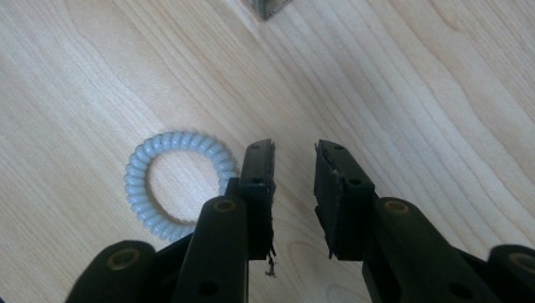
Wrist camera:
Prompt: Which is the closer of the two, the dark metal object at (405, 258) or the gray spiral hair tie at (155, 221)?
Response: dark metal object

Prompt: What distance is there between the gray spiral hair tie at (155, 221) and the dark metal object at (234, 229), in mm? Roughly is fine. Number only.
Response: 71

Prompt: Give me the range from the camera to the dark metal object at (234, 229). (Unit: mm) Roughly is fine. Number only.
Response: 77

